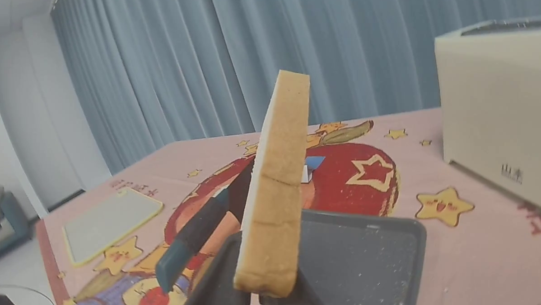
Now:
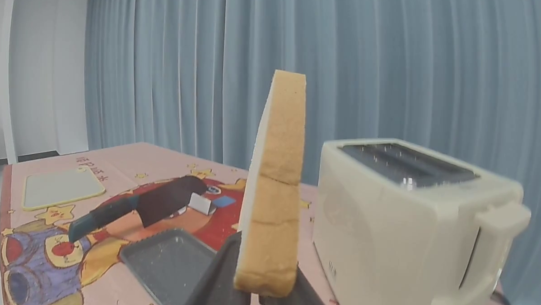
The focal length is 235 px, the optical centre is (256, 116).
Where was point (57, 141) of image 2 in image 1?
[78, 178]
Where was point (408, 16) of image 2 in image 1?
out of view
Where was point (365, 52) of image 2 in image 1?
out of view
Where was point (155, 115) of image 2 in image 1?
[168, 116]
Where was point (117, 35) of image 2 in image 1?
[99, 54]
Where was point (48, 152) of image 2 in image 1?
[75, 192]
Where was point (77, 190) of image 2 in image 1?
[130, 217]
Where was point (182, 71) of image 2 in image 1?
[181, 61]
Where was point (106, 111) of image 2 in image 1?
[116, 133]
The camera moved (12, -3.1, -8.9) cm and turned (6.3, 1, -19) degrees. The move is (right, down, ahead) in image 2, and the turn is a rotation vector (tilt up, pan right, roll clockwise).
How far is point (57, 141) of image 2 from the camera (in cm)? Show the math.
Same point in image 1: (78, 178)
Lens distortion: too large to triangulate
Depth by eye ~ 296.1 cm
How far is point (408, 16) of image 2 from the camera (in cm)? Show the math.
Same point in image 1: out of view, so can't triangulate
Depth by eye ~ 79.6 cm
